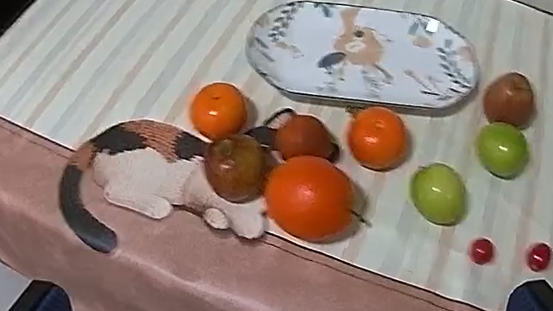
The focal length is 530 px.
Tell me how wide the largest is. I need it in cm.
8.1 cm
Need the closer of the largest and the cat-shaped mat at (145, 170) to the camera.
the largest
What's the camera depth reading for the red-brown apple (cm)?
55.2 cm
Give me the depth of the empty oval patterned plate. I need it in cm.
64.0 cm
